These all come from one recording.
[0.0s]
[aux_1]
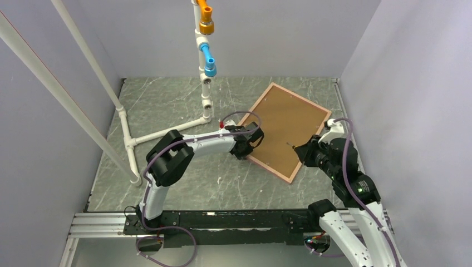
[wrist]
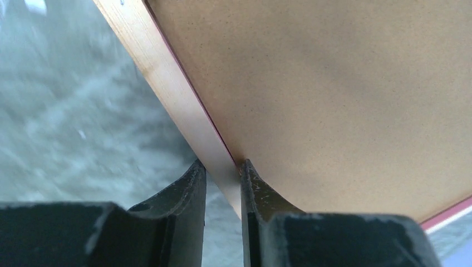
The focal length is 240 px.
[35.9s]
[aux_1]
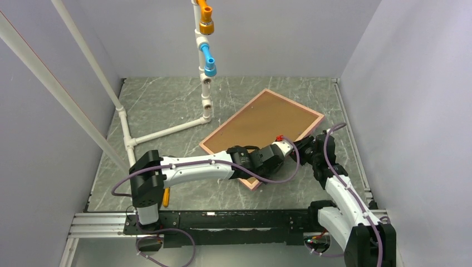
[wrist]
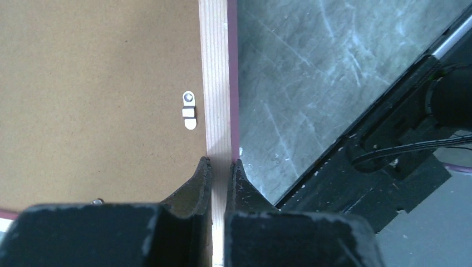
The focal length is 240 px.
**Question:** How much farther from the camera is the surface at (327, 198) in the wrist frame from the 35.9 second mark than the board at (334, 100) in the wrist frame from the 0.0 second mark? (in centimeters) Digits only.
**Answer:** 12.7

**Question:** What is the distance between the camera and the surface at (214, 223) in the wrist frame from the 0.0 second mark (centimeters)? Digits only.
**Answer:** 18.5

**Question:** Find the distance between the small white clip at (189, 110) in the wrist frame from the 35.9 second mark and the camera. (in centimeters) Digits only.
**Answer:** 16.4

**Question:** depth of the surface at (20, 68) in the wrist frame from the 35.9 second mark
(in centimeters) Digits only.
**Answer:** 18.7

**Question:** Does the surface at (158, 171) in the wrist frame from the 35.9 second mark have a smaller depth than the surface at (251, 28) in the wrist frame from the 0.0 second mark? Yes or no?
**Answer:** no

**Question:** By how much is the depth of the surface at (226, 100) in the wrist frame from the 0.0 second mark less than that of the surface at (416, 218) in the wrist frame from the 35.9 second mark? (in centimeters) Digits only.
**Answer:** 15.4

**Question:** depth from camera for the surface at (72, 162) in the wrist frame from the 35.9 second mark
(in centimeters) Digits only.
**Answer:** 19.6

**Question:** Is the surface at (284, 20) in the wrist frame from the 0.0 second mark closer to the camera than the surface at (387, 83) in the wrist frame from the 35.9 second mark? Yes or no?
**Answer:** yes

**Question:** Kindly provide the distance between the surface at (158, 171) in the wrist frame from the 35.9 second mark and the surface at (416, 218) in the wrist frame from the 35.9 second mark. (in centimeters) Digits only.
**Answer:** 30.7

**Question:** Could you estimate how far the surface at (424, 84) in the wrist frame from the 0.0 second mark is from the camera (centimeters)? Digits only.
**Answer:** 16.4

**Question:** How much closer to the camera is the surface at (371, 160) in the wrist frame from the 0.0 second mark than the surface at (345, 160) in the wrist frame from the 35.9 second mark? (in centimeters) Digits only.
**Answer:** 7.9

